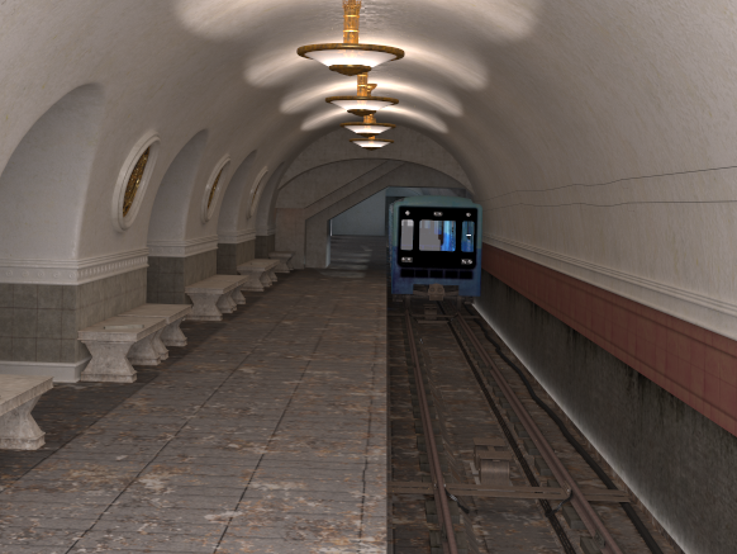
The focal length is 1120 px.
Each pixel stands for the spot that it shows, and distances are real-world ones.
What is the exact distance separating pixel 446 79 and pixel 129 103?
22.3ft

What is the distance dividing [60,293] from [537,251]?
9280 millimetres

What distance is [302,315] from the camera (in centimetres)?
1866

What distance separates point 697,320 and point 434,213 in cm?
1825

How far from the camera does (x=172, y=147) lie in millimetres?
14264

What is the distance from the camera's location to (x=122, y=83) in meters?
10.3

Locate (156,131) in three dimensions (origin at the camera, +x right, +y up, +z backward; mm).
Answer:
(-2461, 1688, -12870)

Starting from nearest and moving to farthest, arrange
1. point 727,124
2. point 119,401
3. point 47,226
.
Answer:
point 727,124 < point 119,401 < point 47,226

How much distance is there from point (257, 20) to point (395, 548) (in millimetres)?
5586

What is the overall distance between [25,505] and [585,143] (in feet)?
24.7

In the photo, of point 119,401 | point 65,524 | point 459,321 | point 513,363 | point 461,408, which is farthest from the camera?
point 459,321

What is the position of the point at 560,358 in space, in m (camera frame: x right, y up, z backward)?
(2.80, -1.18, -16.69)

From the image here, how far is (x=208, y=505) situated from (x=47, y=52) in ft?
11.5

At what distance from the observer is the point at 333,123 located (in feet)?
89.3

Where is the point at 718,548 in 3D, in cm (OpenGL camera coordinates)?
(267, -206, -885)

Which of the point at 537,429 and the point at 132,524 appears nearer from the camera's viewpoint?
the point at 132,524

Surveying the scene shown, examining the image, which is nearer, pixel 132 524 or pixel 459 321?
pixel 132 524

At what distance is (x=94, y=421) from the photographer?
9.34 metres

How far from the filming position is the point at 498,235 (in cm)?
2502

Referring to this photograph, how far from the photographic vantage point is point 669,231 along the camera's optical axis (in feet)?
32.1

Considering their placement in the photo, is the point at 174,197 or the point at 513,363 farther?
the point at 513,363

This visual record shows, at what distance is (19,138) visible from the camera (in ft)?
28.2

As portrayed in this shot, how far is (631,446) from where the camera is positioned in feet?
39.1
